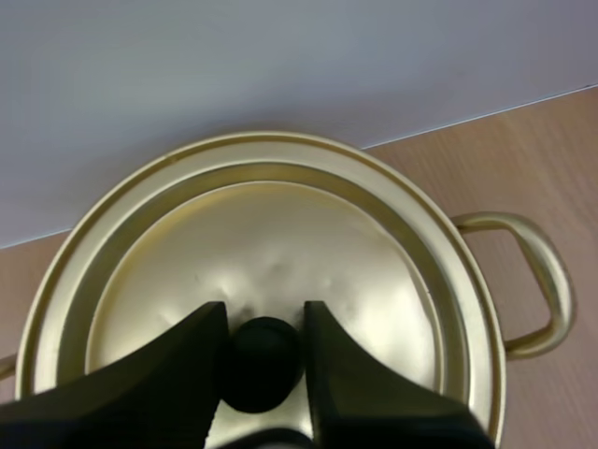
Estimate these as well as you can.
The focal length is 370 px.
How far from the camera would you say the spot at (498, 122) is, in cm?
The spot at (498, 122) sits about 23 cm away.

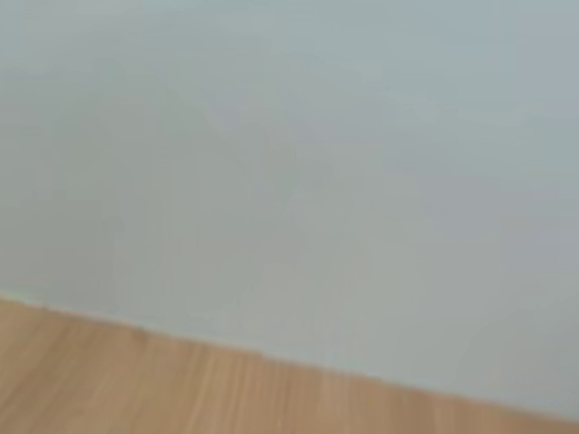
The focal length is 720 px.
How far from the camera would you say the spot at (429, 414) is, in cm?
The spot at (429, 414) sits about 50 cm away.

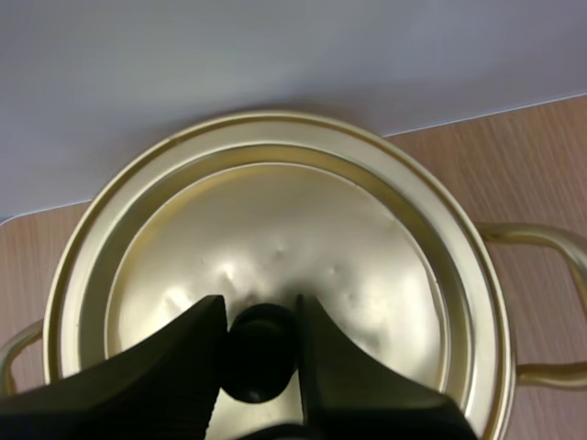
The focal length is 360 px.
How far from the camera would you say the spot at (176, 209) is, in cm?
The spot at (176, 209) sits about 15 cm away.

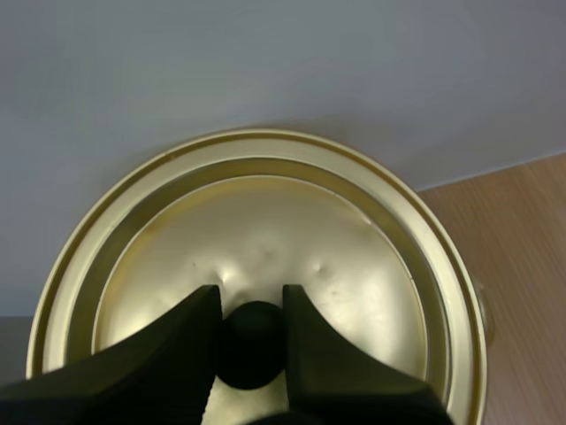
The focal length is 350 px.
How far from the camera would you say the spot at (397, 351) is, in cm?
The spot at (397, 351) sits about 14 cm away.

